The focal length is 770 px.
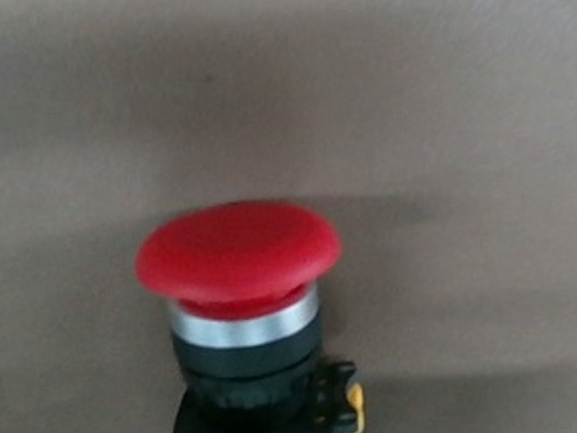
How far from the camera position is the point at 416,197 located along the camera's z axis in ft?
0.546

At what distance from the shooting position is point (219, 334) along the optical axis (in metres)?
0.152

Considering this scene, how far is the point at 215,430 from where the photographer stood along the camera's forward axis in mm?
160

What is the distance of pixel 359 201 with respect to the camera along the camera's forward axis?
16.7cm

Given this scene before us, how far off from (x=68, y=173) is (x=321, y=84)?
5.7 centimetres

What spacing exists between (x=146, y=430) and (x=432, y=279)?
0.076 m

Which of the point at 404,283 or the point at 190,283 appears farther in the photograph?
the point at 404,283

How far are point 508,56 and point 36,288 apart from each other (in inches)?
4.51

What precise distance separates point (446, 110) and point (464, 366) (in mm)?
60

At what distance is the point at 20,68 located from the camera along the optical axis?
0.532 ft

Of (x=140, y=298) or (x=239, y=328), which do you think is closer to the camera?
(x=239, y=328)

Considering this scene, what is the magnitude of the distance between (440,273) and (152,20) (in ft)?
0.270

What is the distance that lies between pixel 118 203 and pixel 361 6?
6.7 centimetres

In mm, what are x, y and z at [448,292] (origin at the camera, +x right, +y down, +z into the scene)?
(36, 17, 172)

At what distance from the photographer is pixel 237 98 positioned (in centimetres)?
16.2

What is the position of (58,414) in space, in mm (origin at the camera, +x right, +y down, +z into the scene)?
(-53, 46, 186)

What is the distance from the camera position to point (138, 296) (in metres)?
0.177

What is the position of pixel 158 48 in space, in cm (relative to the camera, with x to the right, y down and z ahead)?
(-2.7, -3.5, 16.0)

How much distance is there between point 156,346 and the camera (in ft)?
0.591

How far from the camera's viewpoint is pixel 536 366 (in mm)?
176
